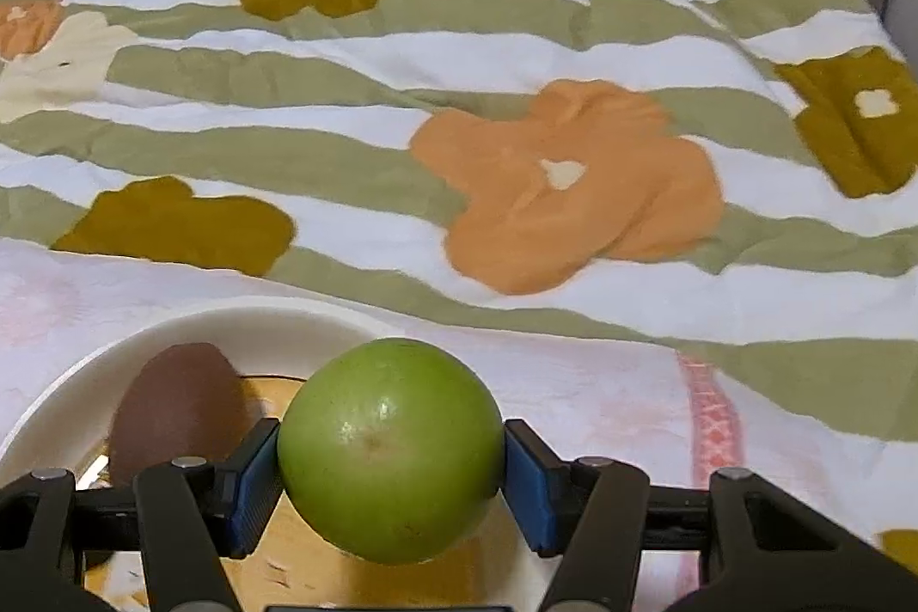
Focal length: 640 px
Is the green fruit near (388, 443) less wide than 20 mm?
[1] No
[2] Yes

1

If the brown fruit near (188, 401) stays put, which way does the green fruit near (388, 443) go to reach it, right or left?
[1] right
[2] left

2

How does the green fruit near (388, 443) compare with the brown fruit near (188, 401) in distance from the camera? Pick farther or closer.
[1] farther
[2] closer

2

